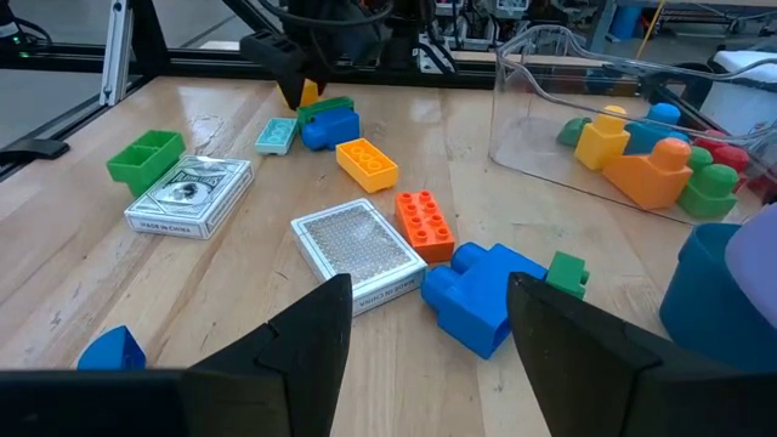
If this photo were mirrored left-to-right, would the blue brick seen at x=482, y=291 then appear to the right of the white card pack?

no

Which should a helper touch first if told to work through the objects from right to left in this photo, the white card pack or the blue brick seen at x=482, y=291?

the blue brick

